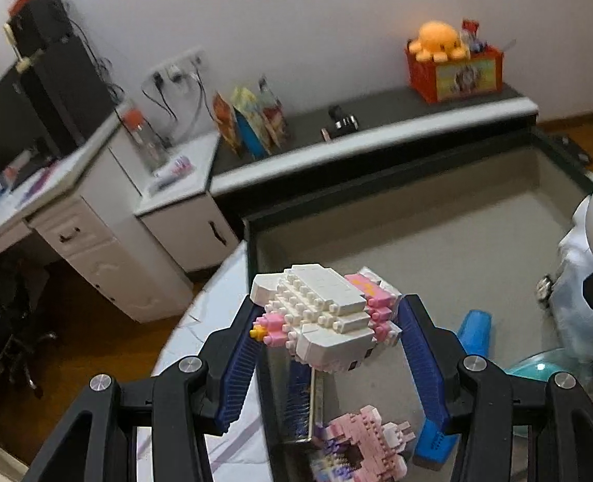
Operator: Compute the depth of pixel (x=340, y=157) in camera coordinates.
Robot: ~938 millimeters
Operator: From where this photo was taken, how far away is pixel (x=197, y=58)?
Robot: ~1016 millimeters
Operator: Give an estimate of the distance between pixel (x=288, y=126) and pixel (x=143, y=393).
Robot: ~1170 millimeters
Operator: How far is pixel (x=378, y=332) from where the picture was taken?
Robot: ~104 millimeters
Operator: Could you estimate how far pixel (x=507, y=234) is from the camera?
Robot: ~230 millimeters
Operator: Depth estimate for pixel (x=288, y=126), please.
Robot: ~1146 millimeters
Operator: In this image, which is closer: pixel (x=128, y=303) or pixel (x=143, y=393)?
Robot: Pixel (x=143, y=393)
